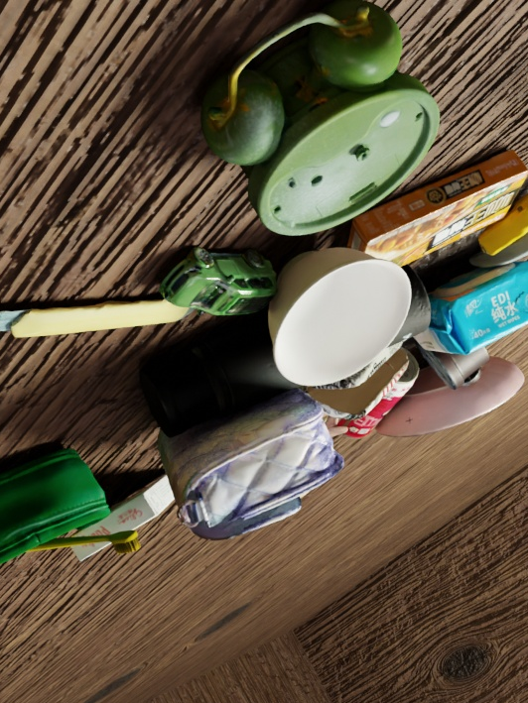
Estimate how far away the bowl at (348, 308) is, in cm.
69.2
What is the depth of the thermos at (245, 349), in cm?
76.5
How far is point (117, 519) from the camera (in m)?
0.888
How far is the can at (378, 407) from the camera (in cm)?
104.6
